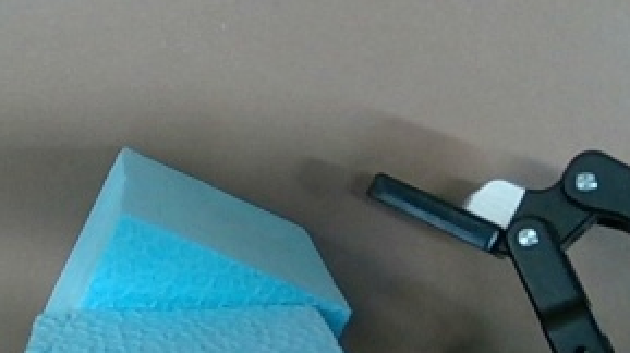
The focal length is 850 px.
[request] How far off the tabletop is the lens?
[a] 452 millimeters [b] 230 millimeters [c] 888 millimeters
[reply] b
